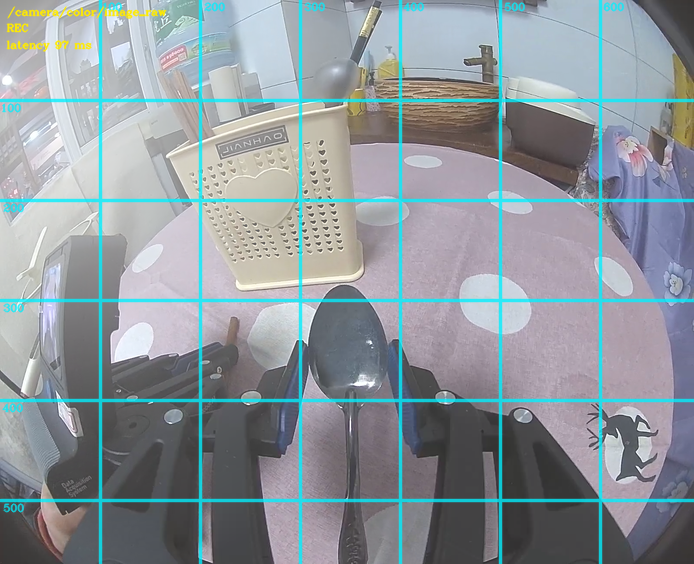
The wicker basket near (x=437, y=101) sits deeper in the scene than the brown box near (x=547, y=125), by 14.2 cm.
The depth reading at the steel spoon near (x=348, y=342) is 11.7 cm.
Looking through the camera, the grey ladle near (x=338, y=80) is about 15.2 cm away.
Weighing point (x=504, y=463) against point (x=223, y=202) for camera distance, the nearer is point (x=504, y=463).
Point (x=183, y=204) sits 89.5 cm from the camera.
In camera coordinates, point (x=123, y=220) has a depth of 69.9 cm.
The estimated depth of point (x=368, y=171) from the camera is 43.4 cm.
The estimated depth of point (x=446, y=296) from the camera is 22.1 cm.
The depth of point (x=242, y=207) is 19.2 cm.
